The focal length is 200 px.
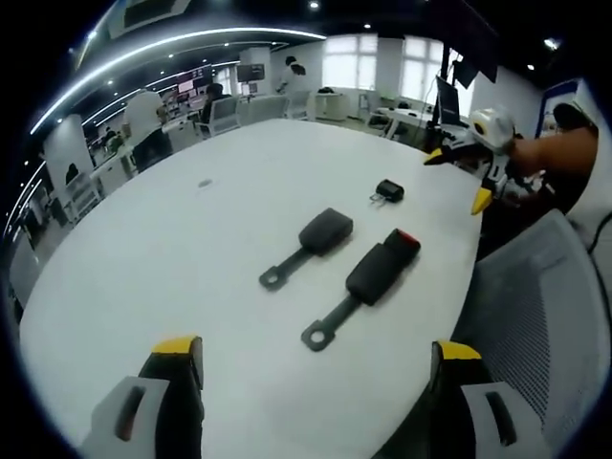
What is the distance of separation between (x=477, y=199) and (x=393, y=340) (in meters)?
0.242

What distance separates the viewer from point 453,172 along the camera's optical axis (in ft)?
1.766

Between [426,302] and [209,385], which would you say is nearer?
[209,385]

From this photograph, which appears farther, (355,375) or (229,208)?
(229,208)

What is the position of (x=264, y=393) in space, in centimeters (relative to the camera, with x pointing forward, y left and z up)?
(15.2, 4.8, -14.4)

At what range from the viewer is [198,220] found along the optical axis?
0.321 m

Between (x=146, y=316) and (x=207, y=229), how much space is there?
0.575ft

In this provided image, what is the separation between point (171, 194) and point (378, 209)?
471mm

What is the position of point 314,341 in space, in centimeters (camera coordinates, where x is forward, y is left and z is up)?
(19.6, 0.0, -10.3)

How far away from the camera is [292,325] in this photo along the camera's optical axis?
0.209 m

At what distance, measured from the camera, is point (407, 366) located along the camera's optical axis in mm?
174

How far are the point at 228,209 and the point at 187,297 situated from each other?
0.185 m

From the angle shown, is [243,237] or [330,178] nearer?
[243,237]

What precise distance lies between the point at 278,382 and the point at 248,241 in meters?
0.200

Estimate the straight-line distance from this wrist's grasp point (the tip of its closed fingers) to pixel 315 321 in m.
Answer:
0.101

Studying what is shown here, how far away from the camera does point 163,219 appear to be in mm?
329

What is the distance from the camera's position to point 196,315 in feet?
0.660

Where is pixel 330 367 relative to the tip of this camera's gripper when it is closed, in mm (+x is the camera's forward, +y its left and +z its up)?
(62, -13, -66)

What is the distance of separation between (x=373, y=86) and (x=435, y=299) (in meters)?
4.270

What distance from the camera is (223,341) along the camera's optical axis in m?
0.186

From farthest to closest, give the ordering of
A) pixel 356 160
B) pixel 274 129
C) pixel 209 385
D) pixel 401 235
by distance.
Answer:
1. pixel 274 129
2. pixel 356 160
3. pixel 401 235
4. pixel 209 385

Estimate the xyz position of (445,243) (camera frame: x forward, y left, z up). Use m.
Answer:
(0.305, -0.230, 0.001)

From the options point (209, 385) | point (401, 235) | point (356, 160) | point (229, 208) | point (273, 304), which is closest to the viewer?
point (209, 385)

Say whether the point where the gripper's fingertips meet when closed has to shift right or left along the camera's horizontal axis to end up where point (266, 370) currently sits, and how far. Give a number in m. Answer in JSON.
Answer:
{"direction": "left", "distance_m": 0.051}

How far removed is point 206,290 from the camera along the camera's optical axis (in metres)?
0.226

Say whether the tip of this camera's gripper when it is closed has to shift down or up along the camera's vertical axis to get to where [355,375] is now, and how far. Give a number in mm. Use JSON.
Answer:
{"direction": "down", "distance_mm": 74}

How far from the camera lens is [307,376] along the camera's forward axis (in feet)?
0.557
